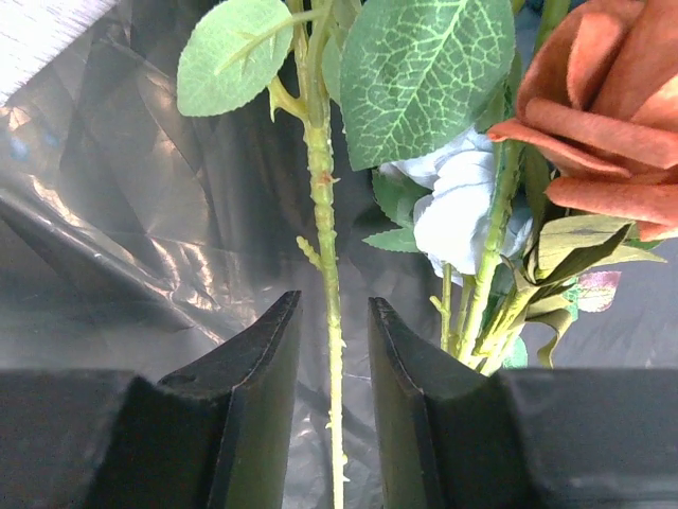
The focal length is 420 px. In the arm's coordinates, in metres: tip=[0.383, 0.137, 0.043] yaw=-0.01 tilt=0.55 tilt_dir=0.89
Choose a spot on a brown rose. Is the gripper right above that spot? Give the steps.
Brown rose: at (596, 106)
Going straight down, the gripper lands at: (314, 276)
Error right in the image: about 0.025 m
Error up in the image: about 0.073 m
Image right, in the arm's axes = (cos(yaw), sin(yaw)) = (cos(-0.01), sin(-0.01)) = (1.000, -0.010)
Image up, in the arm's axes = (-sin(yaw), cos(yaw)) = (0.010, 1.000)
Move = error right * image right + error up * image up = 0.025 * (1.000, -0.010) + 0.073 * (0.010, 1.000) = (0.026, 0.073) m
New position = tip + move = (0.383, 0.137) + (0.026, 0.073) = (0.409, 0.210) m
Length of the move = sqrt(0.026^2 + 0.073^2) = 0.077 m
Lined up (within 0.02 m)? 0.077 >= 0.02, so no
